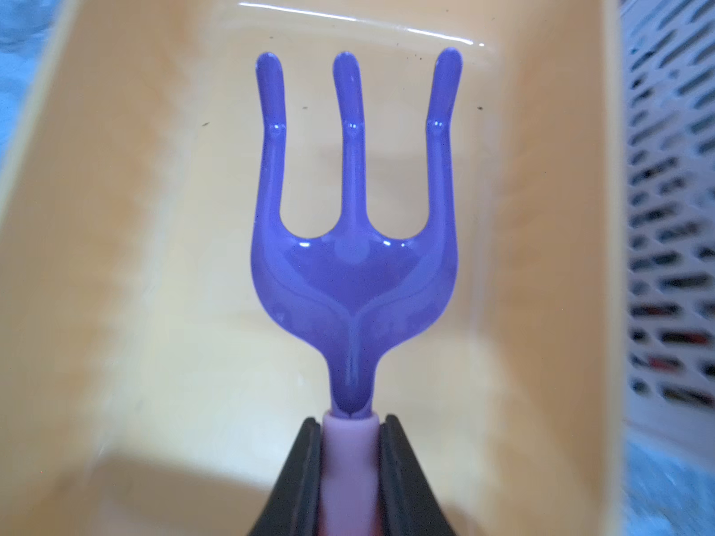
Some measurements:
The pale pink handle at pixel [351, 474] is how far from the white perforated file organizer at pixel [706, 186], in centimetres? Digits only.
19.9
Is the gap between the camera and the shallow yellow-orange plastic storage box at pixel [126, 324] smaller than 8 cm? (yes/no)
No.
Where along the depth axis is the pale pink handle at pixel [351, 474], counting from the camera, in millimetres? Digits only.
76
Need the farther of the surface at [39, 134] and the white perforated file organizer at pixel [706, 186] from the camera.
white perforated file organizer at pixel [706, 186]
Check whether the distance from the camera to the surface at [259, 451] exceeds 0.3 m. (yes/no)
No.
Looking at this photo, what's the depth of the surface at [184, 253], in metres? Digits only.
0.182
